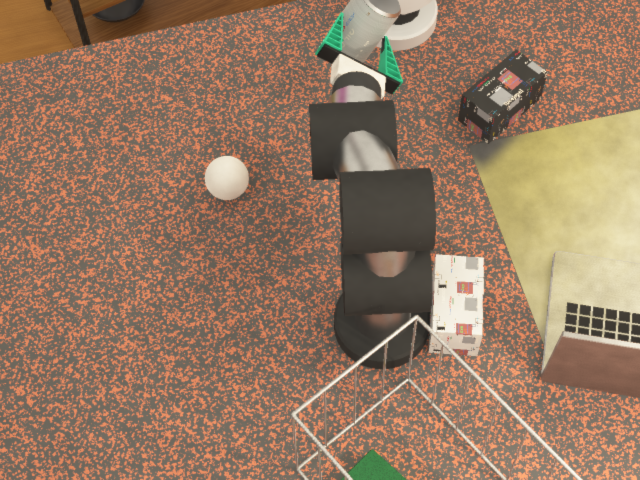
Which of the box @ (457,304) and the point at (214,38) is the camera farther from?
I'd go with the point at (214,38).
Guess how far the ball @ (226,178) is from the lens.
1.74m.
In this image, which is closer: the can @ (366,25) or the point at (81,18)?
The can @ (366,25) is closer to the camera.
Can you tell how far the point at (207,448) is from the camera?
1.59m from the camera.
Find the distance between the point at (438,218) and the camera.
Its depth is about 1.78m.
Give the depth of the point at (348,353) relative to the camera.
About 1.65m.
